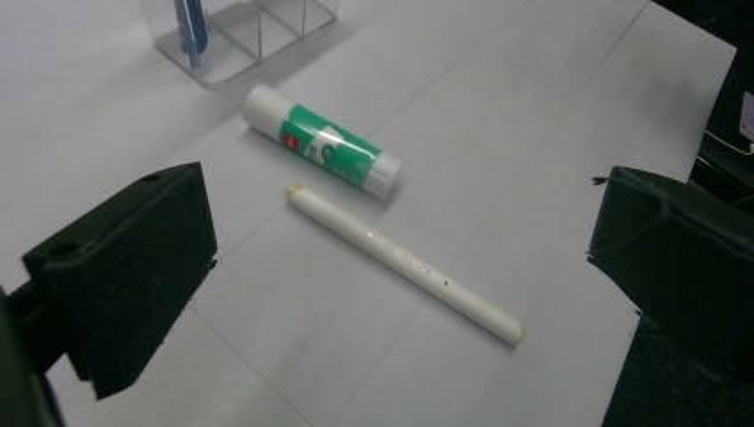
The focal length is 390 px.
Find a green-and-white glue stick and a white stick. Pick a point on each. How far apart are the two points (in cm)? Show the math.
Green-and-white glue stick: pixel (276, 116), depth ≈ 21.9 cm
White stick: pixel (306, 201), depth ≈ 21.1 cm
Gap in the image plane ≈ 5.2 cm
Depth gap = 21.9 − 21.1 = 0.8 cm
Distance = √(gap in the image plane² + depth gap²) = √(5.2² + 0.8²) = 5.3 cm
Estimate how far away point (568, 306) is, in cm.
22.4
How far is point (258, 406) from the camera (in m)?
0.17
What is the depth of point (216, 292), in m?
0.19
